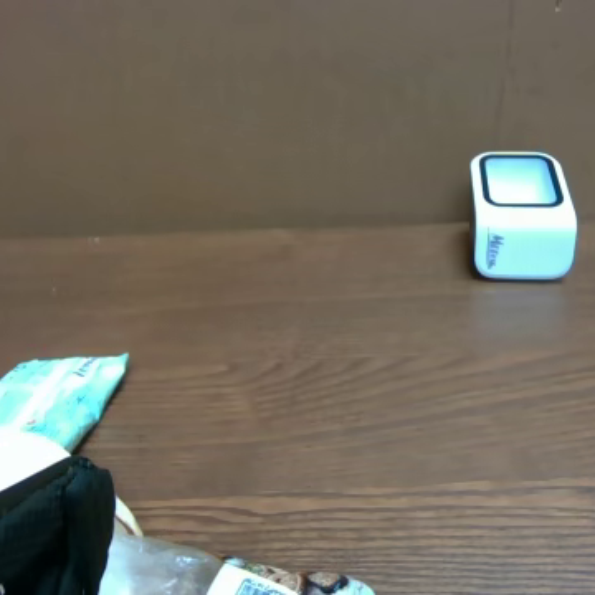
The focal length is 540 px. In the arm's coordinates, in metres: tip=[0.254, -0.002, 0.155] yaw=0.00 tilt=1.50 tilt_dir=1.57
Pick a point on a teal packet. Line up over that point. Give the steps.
Teal packet: pixel (50, 397)
Where the gripper would land: below the image
Error right in the image ≈ -0.200 m
Error up in the image ≈ 0.195 m
Image right, in the arm's axes = (cos(yaw), sin(yaw)) = (cos(0.00), sin(0.00)) = (1.000, 0.000)
Image up, in the arm's axes = (-sin(yaw), cos(yaw)) = (0.000, 1.000)
Move = error right * image right + error up * image up = -0.200 * (1.000, 0.000) + 0.195 * (0.000, 1.000) = (-0.200, 0.195) m
Target = tip + move = (0.254, -0.002) + (-0.200, 0.195) = (0.054, 0.193) m
Length of the move = sqrt((-0.200)^2 + 0.195^2) = 0.279 m
Lined up before moving (within 0.02 m)? 0.279 >= 0.02, so no
